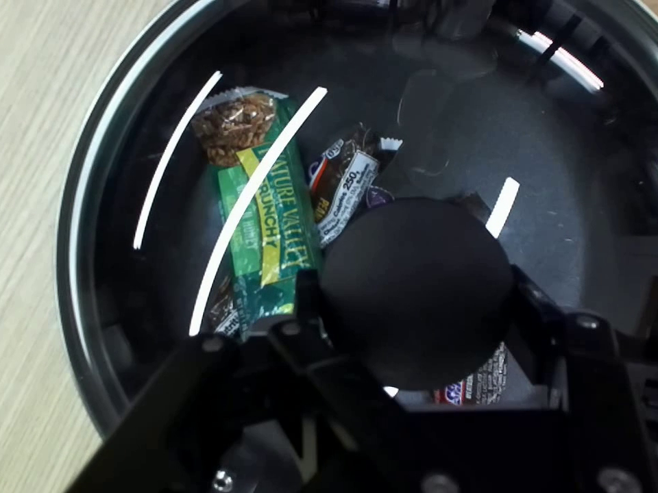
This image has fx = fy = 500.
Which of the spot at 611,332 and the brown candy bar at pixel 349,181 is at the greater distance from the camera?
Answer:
the brown candy bar at pixel 349,181
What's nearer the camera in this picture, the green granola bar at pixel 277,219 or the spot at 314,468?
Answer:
the spot at 314,468
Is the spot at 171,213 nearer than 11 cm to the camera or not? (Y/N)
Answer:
N
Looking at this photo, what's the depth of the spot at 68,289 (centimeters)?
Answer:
20.0 cm
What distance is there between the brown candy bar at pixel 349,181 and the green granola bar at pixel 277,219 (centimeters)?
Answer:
4.3 cm
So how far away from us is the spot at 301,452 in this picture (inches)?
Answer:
4.2 in
